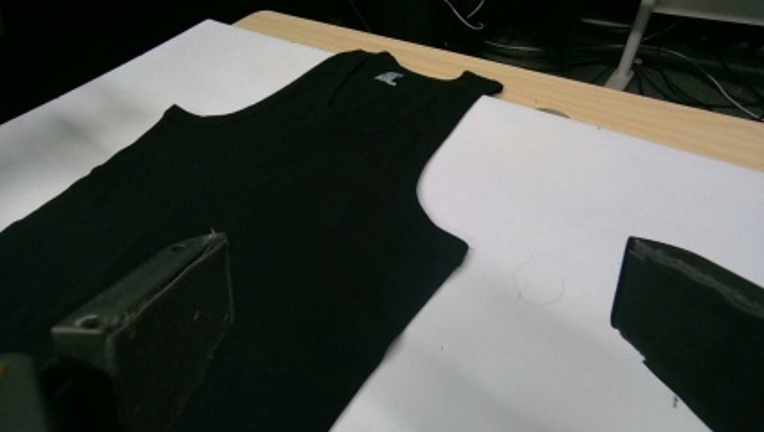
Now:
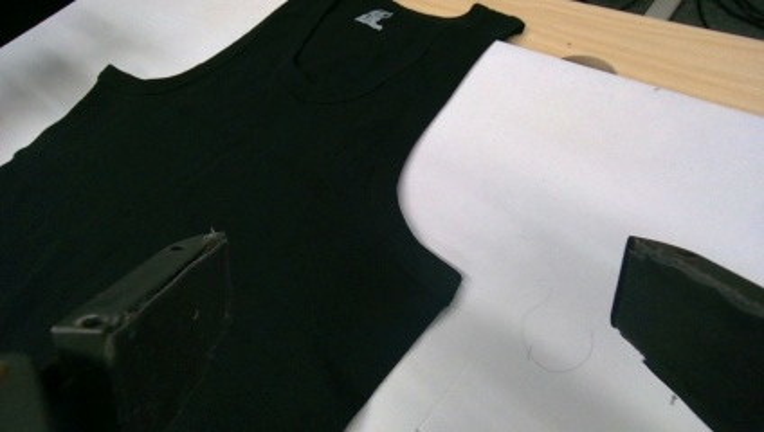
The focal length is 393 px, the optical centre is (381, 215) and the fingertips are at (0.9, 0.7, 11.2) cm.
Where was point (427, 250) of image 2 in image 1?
[442, 230]
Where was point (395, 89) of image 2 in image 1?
[409, 125]
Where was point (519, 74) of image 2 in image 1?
[502, 118]
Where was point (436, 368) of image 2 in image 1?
[454, 306]
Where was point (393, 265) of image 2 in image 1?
[417, 240]
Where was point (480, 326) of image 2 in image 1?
[483, 278]
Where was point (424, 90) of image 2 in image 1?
[431, 127]
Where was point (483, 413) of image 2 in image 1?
[489, 333]
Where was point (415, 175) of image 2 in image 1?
[429, 183]
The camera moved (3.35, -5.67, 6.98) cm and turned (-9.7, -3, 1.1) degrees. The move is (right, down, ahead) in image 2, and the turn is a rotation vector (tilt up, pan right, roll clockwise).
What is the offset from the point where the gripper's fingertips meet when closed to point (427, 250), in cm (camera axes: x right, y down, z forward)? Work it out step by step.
Same point in image 1: (442, 230)
Lens distortion: small
Without the rotation = (442, 230) rotated by (9.7, 3, -1.1) degrees = (464, 162)
Disparity in y = 162 − 250 = -88 px
Pixels from centre = 162 − 215 = -53 px
Depth = (focal length × move down − pixels from centre × move ahead) ÷ disparity = (393 × (-5.67) − (-53) × 6.98) ÷ (-88) = (-2228.31 − (-369.94)) ÷ (-88) = -1858.37 ÷ (-88) = 21.1 cm
Right of the camera = (x − centre x) × depth ÷ focal length = (427 − 381) × 21.1 ÷ 393 = 2.5 cm
Down from the camera = (y − centre y) × depth ÷ focal length = (250 − 215) × 21.1 ÷ 393 = 1.9 cm
Offset = (right, down, depth) − fingertips = (2.5, 1.9, 21.1) − (0.9, 0.7, 11.2) = (1.6, 1.2, 9.9) cm
Would the fingertips close on that exact spot? no
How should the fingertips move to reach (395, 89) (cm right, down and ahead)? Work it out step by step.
Same point in image 1: (409, 125)
Lens distortion: small
Without the rotation = (409, 125) rotated by (9.7, 3, -1.1) degrees = (429, 50)
Disparity in y = 50 − 89 = -39 px
Pixels from centre = 50 − 215 = -165 px
Depth = (focal length × move down − pixels from centre × move ahead) ÷ disparity = (393 × (-5.67) − (-165) × 6.98) ÷ (-39) = (-2228.31 − (-1151.7)) ÷ (-39) = -1076.61 ÷ (-39) = 27.6 cm
Right of the camera = (x − centre x) × depth ÷ focal length = (395 − 381) × 27.6 ÷ 393 = 1.0 cm
Down from the camera = (y − centre y) × depth ÷ focal length = (89 − 215) × 27.6 ÷ 393 = -8.8 cm
Offset = (right, down, depth) − fingertips = (1.0, -8.8, 27.6) − (0.9, 0.7, 11.2) = (0.1, -9.5, 16.4) cm
Would the fingertips close on that exact spot? no
